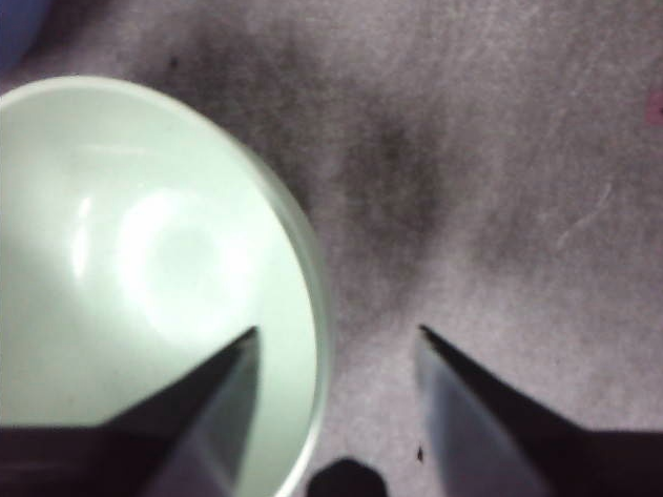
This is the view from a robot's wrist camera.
Are the camera and pixel x=169, y=23 separated by more than 30 centimetres?
=> no
what depth is pixel x=441, y=76 at
A rough figure will do. Say it as you would aloud.
=> fifteen centimetres
ok so pixel x=286, y=417 and pixel x=184, y=189, which one is further away from the camera in this shot
=> pixel x=184, y=189
Distance of pixel x=137, y=396 from the lens? A rough figure will do. Say it as you would aloud.
=> eighteen centimetres
Please tell me the depth of pixel x=205, y=179 as seen from the camera. A rough figure will do. Say it as you would aloud.
=> sixteen centimetres
How far is pixel x=218, y=47 from where the picture was taken? A rough figure will do. Say it as you would aloud.
=> seventeen centimetres
Checking: how far is pixel x=169, y=23 from pixel x=184, y=189? A rough figure will do. Say it as you would aloud.
=> six centimetres
